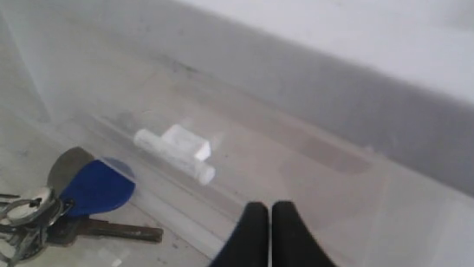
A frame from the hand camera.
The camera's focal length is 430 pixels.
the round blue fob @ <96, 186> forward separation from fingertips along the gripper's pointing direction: 20.9 cm
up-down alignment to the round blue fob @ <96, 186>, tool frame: down 10.3 cm
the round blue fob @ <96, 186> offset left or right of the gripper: left 14.3 cm
